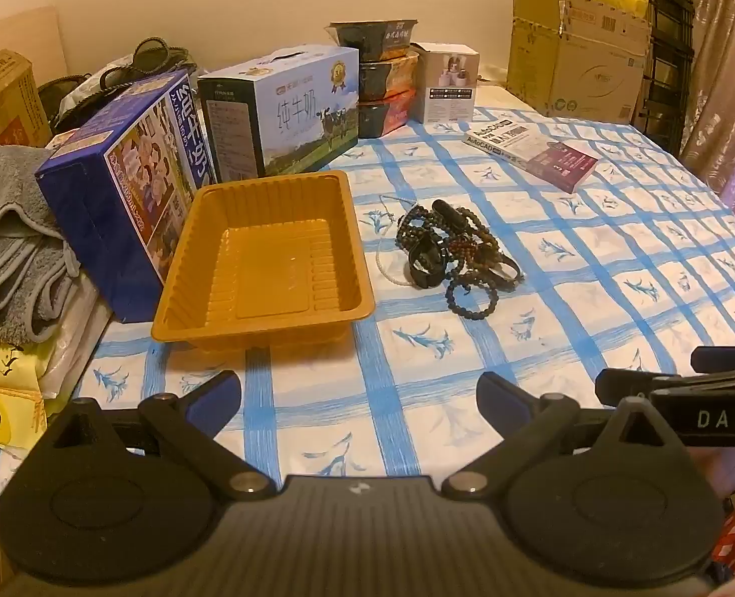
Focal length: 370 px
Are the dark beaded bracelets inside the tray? No, they are lying on the tablecloth beside it.
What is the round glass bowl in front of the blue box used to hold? It's a rectangular plastic tray rather than a round glass bowl, and it's empty.
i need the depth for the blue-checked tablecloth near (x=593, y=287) About 17.0 inches
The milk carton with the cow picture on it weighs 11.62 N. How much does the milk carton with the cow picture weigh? 11.62 N
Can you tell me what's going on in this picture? A robot gripper faces a table with a blue and white cloth, holding an empty orange-yellow plastic tray, a pile of dark beaded bracelets, a book and several boxes.
